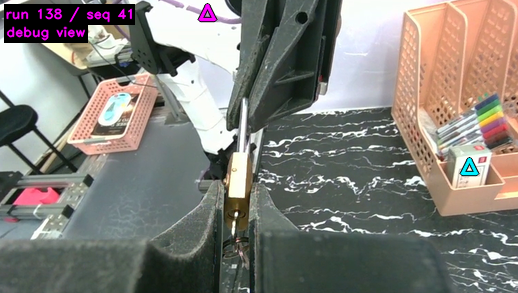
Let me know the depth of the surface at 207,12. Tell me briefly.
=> It's 41.0 centimeters away.
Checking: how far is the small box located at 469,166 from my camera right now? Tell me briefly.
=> Maybe 51.4 centimeters.
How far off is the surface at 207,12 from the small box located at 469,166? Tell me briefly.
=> Best guess: 49.7 centimeters.
